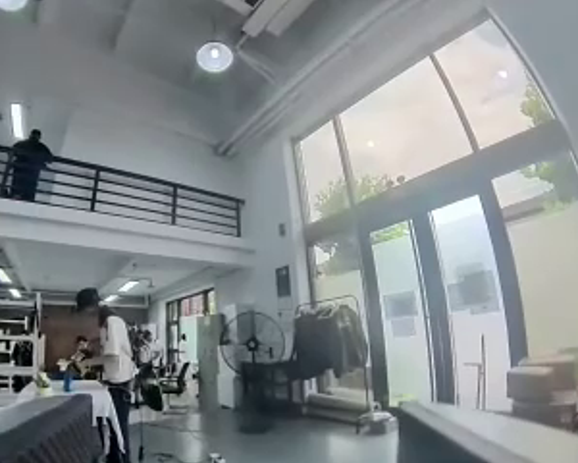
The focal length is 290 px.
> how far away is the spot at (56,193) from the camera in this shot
The depth is 3284 millimeters.
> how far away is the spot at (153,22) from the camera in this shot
The depth is 4038 millimeters.
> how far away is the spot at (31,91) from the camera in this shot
The depth is 3462 millimeters.
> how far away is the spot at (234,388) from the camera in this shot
The depth is 4138 millimeters.
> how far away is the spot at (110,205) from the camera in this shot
The depth is 3880 millimeters.
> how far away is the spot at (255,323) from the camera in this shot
The depth is 4024 millimeters.
